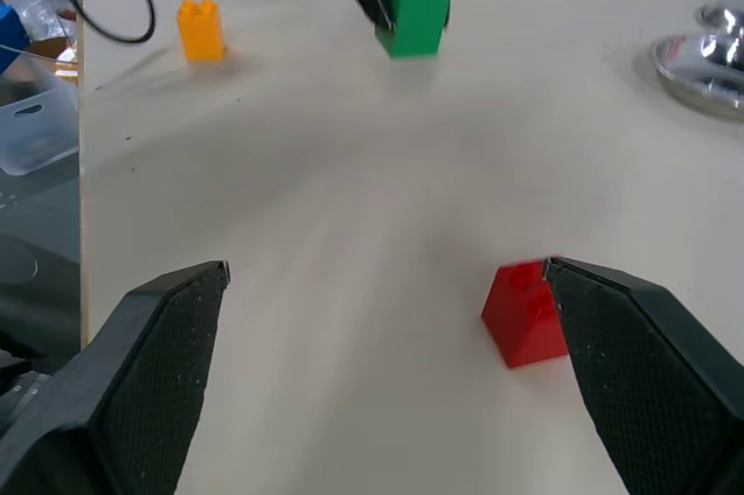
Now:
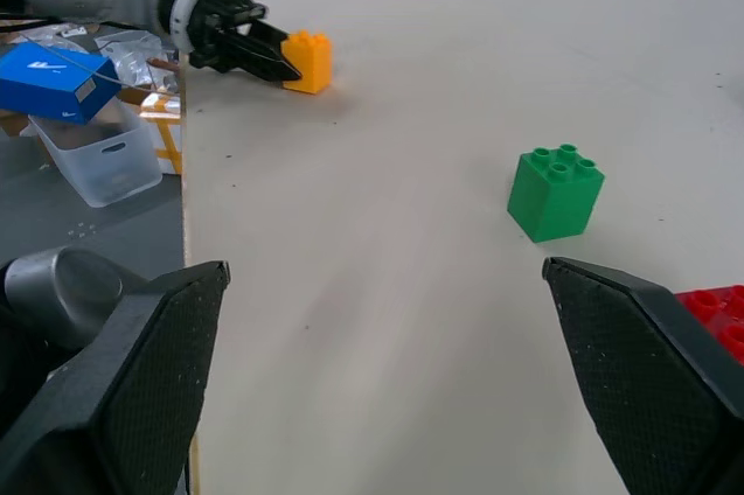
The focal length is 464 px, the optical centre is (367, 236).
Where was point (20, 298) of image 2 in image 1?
out of view
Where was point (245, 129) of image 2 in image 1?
[146, 106]
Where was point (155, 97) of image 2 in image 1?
[71, 53]
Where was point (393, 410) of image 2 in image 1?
[271, 382]
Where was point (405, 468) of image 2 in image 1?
[278, 432]
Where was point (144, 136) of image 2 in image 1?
[62, 96]
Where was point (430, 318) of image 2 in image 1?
[313, 295]
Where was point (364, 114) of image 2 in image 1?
[270, 89]
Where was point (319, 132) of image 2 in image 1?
[222, 109]
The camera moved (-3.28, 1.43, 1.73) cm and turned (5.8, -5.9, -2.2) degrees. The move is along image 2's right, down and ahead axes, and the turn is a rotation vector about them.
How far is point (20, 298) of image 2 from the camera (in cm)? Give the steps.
Same point in image 1: out of view, so can't triangulate
Estimated depth ≈ 35.2 cm
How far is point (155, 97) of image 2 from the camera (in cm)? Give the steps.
Same point in image 1: (71, 53)
Lens distortion: small
With the camera's turn undone = (71, 53) rotated by (-5.8, 5.9, 2.2) degrees = (148, 105)
Parallax in y = 105 - 97 = 8 px, too small to triangulate
Estimated depth ≈ 136.0 cm
